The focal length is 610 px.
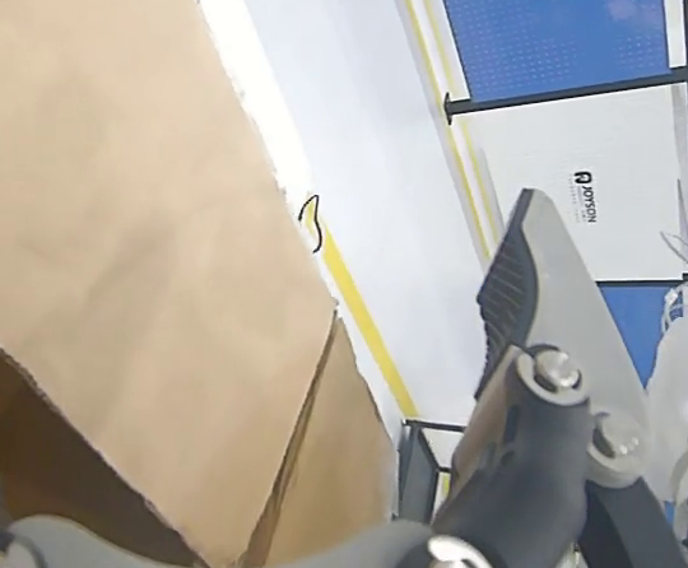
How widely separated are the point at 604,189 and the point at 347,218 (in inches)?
74.47

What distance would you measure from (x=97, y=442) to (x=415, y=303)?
2942 mm

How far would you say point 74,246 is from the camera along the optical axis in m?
0.141

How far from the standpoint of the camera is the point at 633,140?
11.129 feet

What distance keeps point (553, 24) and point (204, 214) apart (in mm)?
3213

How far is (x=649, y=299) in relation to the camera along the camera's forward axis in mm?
4011

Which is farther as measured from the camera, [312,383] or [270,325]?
[312,383]

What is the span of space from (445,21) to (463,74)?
0.340 m

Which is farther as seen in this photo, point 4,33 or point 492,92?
point 492,92

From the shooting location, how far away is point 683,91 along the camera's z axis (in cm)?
314.4

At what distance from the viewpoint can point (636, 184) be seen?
360.4 centimetres

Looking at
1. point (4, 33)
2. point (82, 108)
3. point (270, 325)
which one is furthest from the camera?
point (270, 325)

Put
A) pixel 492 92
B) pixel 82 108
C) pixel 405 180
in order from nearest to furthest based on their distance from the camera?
pixel 82 108 < pixel 405 180 < pixel 492 92

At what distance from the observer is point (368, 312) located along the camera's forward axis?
265.0 cm

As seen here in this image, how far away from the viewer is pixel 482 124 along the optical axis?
355.8 centimetres

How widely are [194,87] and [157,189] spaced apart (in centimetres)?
3.8

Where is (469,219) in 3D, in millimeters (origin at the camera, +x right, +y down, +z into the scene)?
(746, -392, 3851)

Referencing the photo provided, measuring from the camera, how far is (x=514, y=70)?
10.600 feet

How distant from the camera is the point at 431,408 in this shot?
321.0cm

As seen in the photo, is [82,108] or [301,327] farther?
[301,327]

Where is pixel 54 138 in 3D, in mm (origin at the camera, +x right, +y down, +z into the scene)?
(-67, -33, 131)

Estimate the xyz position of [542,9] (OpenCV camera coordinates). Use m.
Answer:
(0.953, -1.298, 2.922)

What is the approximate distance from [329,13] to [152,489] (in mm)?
2377
